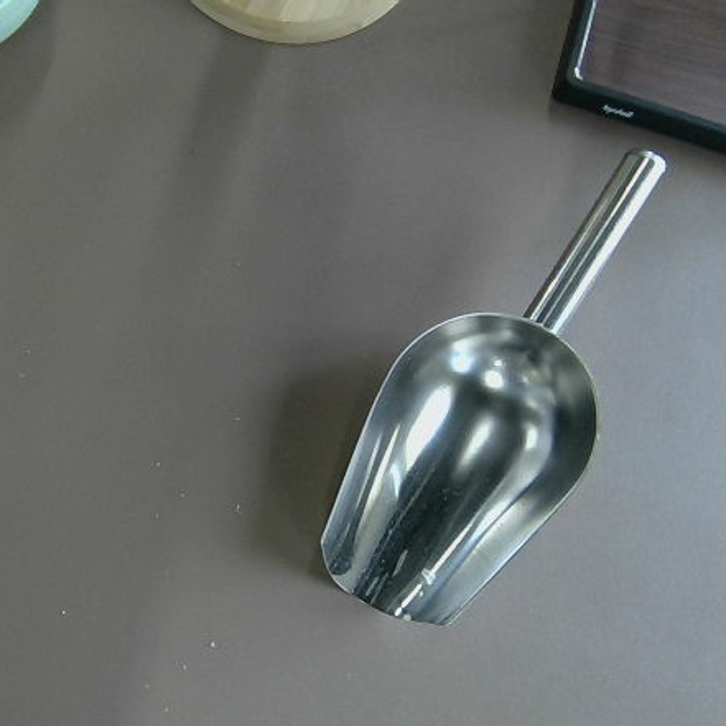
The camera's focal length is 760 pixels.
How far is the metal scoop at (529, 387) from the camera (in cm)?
33.6
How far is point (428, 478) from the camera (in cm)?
35.1
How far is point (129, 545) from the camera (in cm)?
35.8
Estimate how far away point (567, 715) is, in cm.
36.0
